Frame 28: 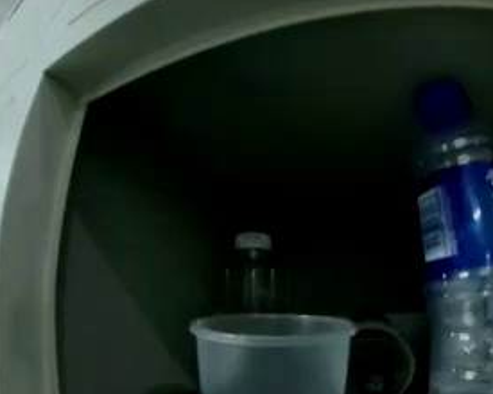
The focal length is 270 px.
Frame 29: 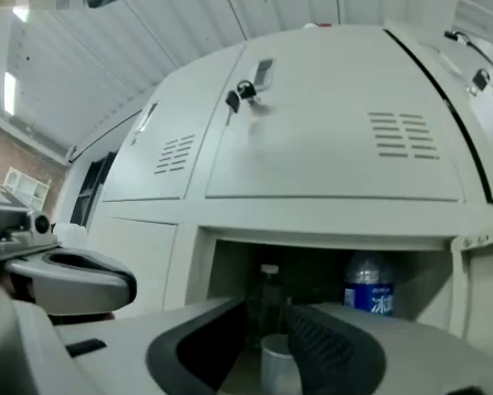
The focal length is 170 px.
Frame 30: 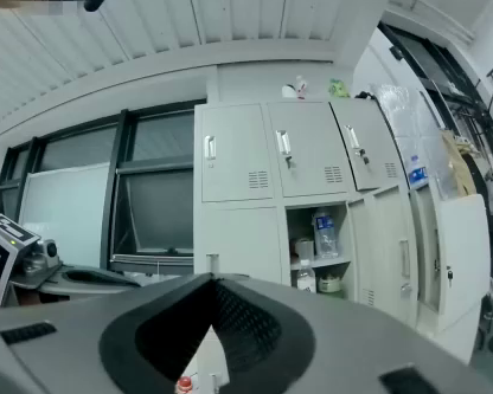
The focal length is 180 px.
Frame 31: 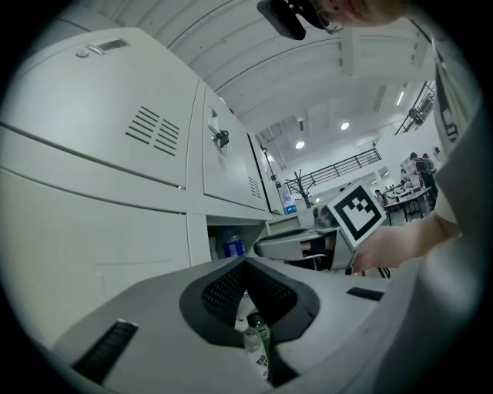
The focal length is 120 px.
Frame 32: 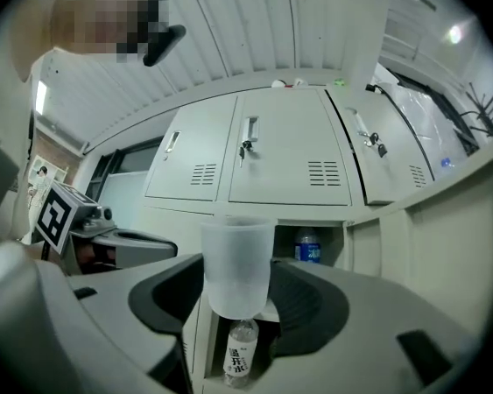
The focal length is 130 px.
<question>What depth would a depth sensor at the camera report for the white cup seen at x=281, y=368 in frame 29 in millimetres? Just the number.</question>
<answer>138</answer>
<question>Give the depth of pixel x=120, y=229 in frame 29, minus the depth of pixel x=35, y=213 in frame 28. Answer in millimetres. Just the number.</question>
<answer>134</answer>
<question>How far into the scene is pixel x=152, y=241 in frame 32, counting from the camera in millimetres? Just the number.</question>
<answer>149</answer>
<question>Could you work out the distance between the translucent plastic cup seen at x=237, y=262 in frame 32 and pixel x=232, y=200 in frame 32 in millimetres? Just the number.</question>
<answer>213</answer>
